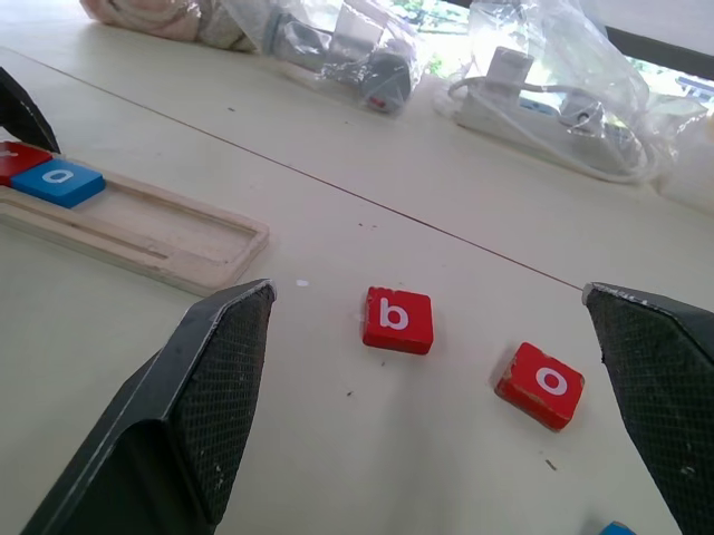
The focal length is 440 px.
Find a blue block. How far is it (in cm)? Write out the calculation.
Pixel: (60, 183)
Opposite edges: (27, 170), (95, 194)
Apparent size = sqrt((95 - 27)**2 + (194 - 170)**2) = 72 px
Real size ~ 3.4 cm
Distance from the camera = focal length * real size / apparent size = 440 * 3.4 / 72 = 20.8 cm
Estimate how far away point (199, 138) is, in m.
0.29
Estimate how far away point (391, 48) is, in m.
0.41
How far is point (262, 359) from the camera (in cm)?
9.6
